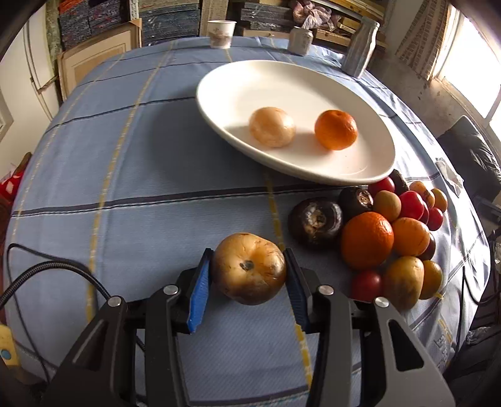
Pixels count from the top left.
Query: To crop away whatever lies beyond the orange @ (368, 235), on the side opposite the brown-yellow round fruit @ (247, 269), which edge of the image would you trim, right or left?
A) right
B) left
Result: A) right
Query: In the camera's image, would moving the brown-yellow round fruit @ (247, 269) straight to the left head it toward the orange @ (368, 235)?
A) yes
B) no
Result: B) no
